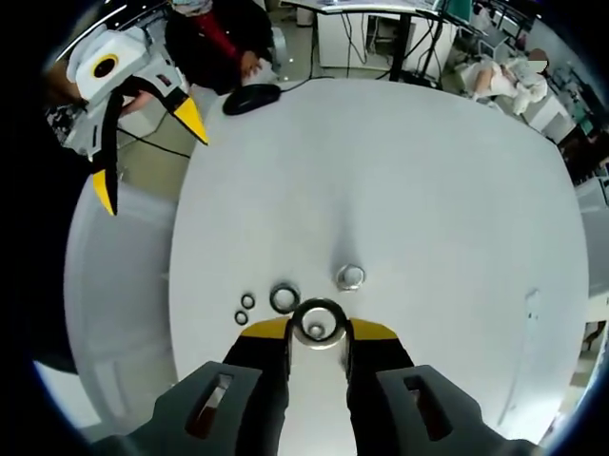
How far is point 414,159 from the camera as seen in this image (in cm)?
25.5

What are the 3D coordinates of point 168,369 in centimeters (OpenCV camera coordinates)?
(-22.5, 21.6, 20.3)

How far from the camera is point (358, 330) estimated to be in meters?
0.092

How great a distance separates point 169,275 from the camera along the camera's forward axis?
241mm

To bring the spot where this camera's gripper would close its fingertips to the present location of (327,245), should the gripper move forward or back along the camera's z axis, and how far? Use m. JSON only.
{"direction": "forward", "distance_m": 0.108}

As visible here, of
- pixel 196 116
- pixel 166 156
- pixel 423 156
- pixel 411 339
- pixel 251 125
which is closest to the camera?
pixel 196 116

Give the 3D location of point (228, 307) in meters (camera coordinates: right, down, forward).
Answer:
(-0.102, 0.092, 0.223)

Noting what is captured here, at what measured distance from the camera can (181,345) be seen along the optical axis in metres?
0.212

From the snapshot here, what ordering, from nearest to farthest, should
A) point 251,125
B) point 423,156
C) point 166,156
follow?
1. point 423,156
2. point 251,125
3. point 166,156

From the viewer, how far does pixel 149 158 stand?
4.329 feet

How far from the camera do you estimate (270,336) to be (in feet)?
0.264

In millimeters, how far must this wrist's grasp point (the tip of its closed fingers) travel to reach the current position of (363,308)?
103

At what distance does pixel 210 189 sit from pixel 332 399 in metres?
0.331

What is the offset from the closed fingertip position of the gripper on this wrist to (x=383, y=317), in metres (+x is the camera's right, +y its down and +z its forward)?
(0.077, 0.035, 0.080)

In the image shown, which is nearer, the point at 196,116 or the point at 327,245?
the point at 196,116

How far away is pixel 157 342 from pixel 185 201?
234 mm

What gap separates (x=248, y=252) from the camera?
23.9 cm

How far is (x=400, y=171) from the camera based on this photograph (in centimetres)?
25.1

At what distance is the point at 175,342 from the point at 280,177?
11.29 inches

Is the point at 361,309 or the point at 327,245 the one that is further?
the point at 327,245

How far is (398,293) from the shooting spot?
211 millimetres

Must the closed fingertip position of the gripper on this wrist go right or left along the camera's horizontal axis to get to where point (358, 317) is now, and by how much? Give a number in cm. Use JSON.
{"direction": "right", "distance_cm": 4.8}

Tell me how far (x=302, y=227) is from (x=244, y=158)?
144 mm

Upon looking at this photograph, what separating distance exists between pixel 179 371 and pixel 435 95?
0.687 metres

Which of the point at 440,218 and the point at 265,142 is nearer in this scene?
the point at 440,218

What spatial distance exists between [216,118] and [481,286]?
1.729 feet

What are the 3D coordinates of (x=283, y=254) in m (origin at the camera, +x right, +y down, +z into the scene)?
(-0.034, 0.025, 0.235)
